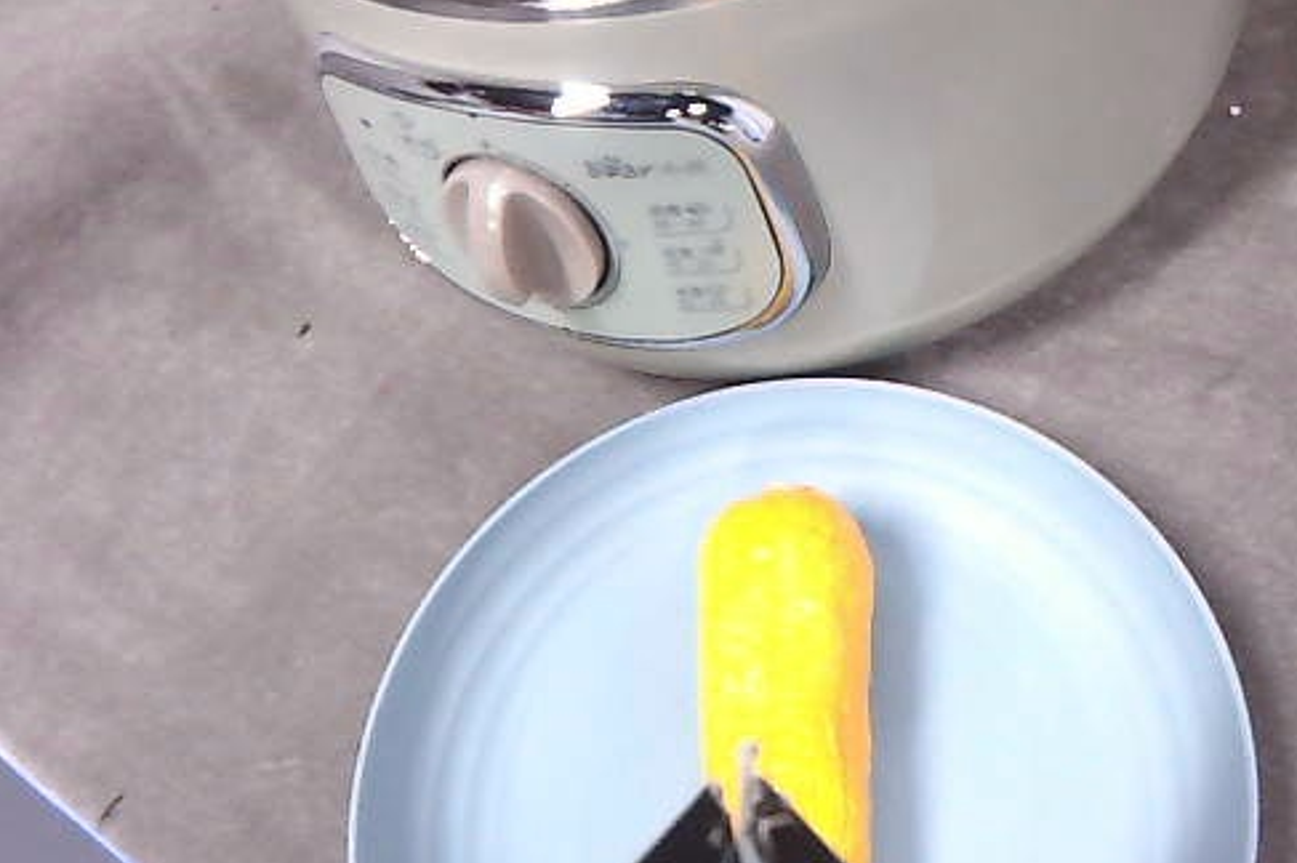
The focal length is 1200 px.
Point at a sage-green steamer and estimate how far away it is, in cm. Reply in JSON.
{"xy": [984, 134], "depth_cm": 25.4}
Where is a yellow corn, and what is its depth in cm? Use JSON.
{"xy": [789, 648], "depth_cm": 25.6}
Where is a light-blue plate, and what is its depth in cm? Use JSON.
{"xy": [1066, 747], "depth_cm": 27.2}
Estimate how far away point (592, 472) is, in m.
0.31
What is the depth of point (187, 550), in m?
0.36
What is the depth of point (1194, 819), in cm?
25.2
